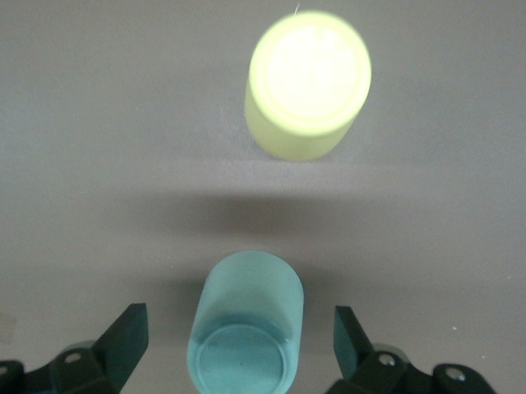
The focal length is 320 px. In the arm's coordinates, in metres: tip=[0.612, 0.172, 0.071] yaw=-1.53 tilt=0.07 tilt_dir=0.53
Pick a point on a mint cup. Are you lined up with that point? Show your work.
Mint cup: at (243, 346)
Where the gripper would land: (244, 313)
Error right in the image ≈ 0.002 m
Error up in the image ≈ -0.008 m
Image right, in the arm's axes = (cos(yaw), sin(yaw)) = (cos(-1.53), sin(-1.53)) = (0.041, -0.999)
Image up, in the arm's axes = (-sin(yaw), cos(yaw)) = (0.999, 0.041)
Move = error right · image right + error up · image up = 0.002 · (0.041, -0.999) + (-0.008) · (0.999, 0.041) = (-0.008, -0.002) m
Goal = tip + move = (0.612, 0.172) + (-0.008, -0.002) = (0.604, 0.170) m
Length of the move = √((-0.008)² + (-0.002)²) = 0.008 m
Lined up (within 0.02 m)? 0.008 < 0.02, so yes
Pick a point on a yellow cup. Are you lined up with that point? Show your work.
Yellow cup: at (309, 74)
Where the gripper would land: (244, 313)
Error right in the image ≈ 0.033 m
Error up in the image ≈ 0.116 m
Image right, in the arm's axes = (cos(yaw), sin(yaw)) = (cos(-1.53), sin(-1.53)) = (0.041, -0.999)
Image up, in the arm's axes = (-sin(yaw), cos(yaw)) = (0.999, 0.041)
Move = error right · image right + error up · image up = 0.033 · (0.041, -0.999) + 0.116 · (0.999, 0.041) = (0.117, -0.028) m
Goal = tip + move = (0.612, 0.172) + (0.117, -0.028) = (0.729, 0.144) m
Length of the move = √(0.117² + (-0.028)²) = 0.120 m
Lined up (within 0.02 m)? 0.120 ≥ 0.02, so no
